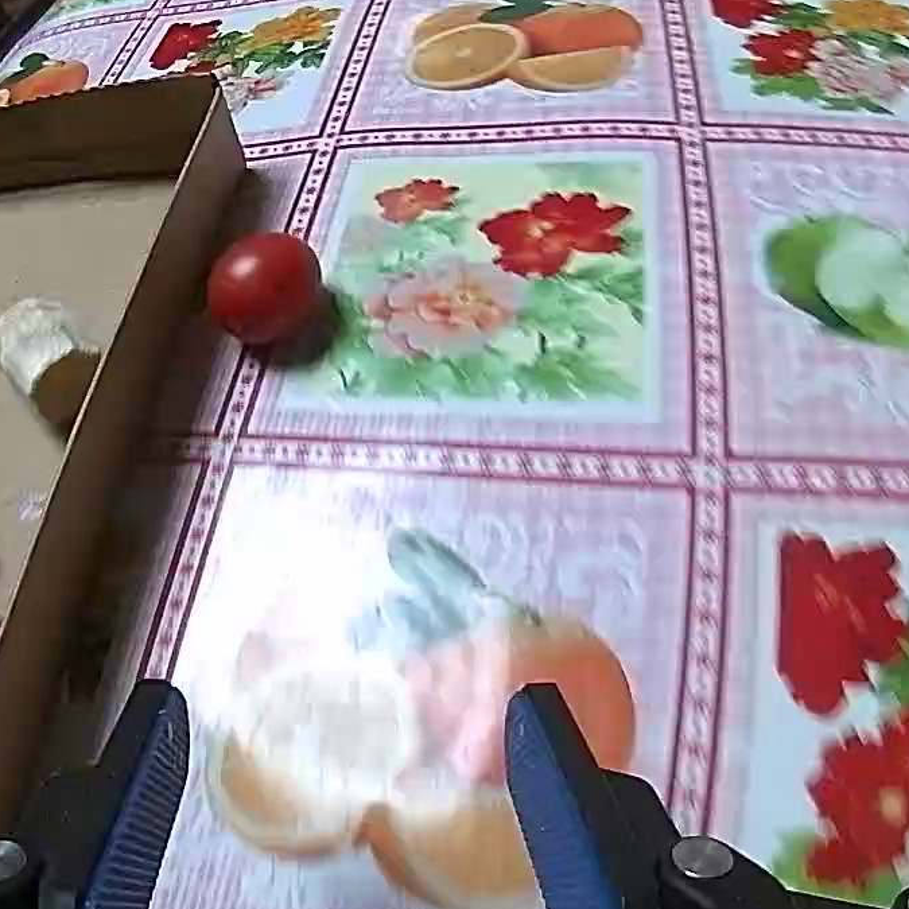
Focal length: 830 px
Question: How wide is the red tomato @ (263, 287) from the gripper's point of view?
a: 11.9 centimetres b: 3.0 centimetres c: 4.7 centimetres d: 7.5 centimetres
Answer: b

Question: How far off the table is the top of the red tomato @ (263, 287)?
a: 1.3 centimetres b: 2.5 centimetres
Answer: b

